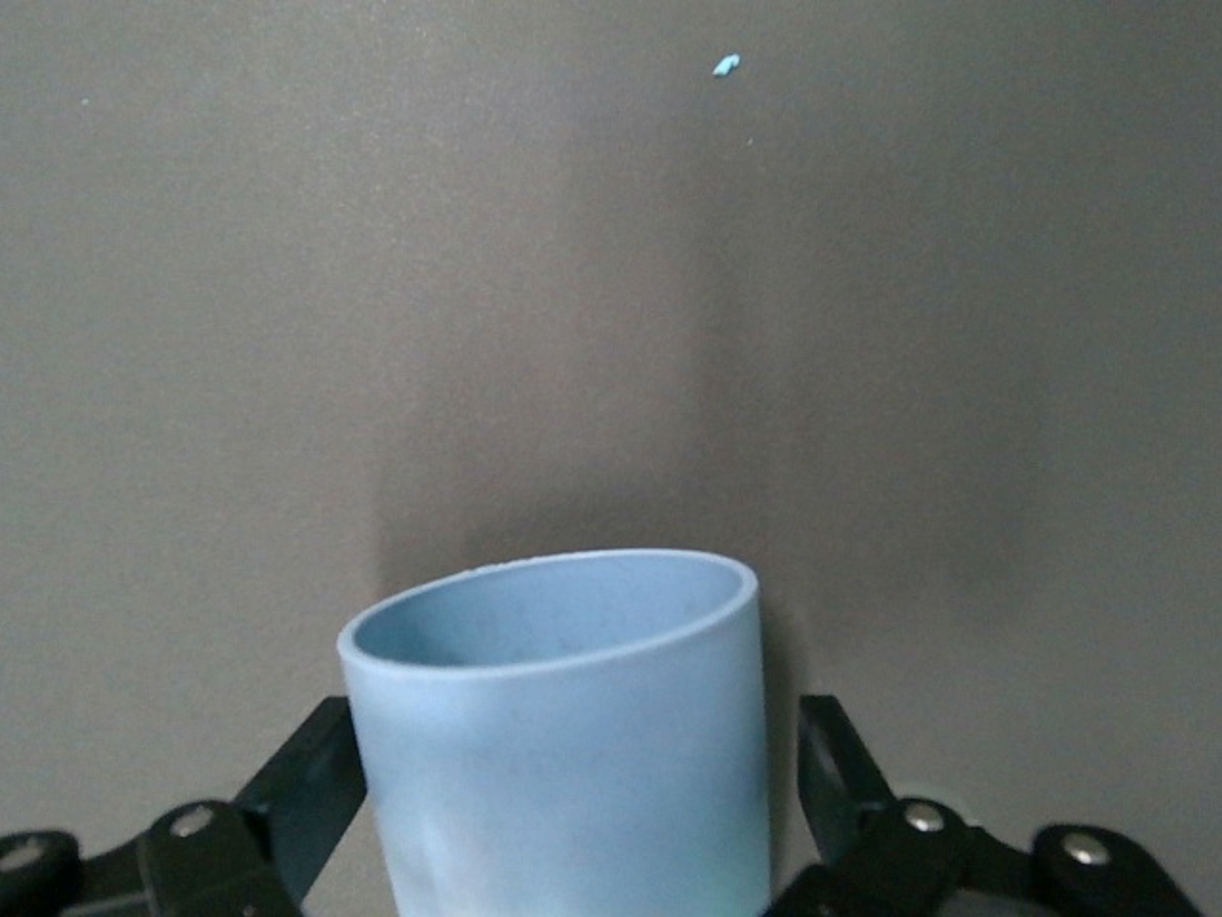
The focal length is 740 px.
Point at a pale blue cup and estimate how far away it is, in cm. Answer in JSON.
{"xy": [558, 711], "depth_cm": 11.4}
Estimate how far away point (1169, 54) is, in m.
0.187
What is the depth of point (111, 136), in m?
0.190
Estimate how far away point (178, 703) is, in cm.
17.9
